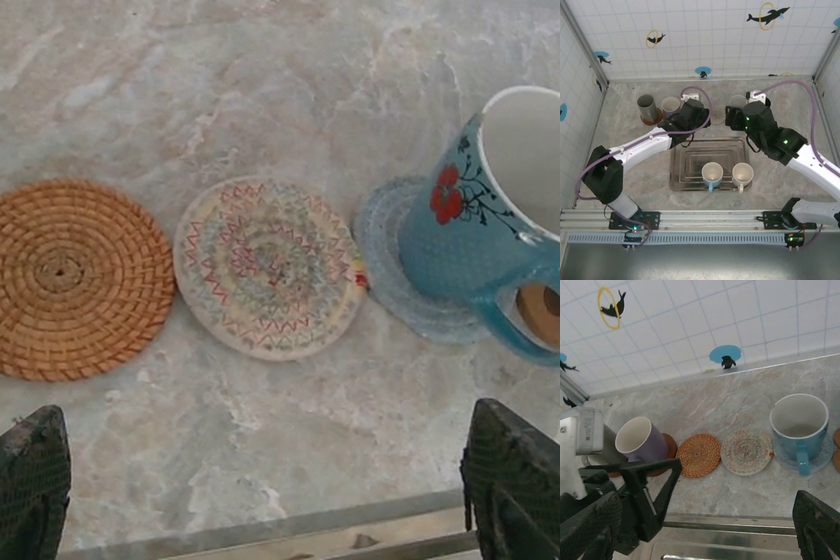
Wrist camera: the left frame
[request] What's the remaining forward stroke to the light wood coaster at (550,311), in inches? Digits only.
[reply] 8.3
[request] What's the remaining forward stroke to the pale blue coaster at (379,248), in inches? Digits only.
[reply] 8.7
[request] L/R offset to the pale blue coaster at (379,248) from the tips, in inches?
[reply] 2.6 right
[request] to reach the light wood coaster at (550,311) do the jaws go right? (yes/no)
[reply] yes
